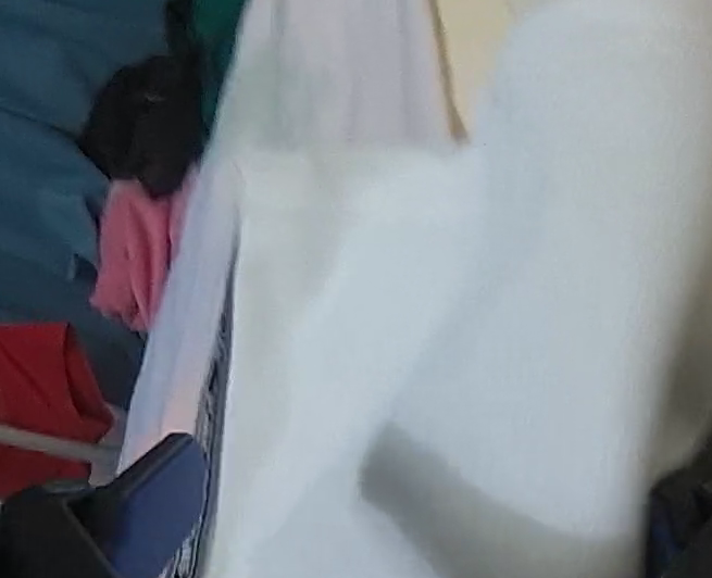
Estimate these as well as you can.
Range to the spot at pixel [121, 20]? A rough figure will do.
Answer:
1.54 m
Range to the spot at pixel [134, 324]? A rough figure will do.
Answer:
1.40 m
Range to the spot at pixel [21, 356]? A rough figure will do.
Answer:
1.28 m
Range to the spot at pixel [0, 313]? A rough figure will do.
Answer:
1.52 m
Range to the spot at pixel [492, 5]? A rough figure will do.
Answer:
0.26 m
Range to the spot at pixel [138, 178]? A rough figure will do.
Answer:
1.42 m
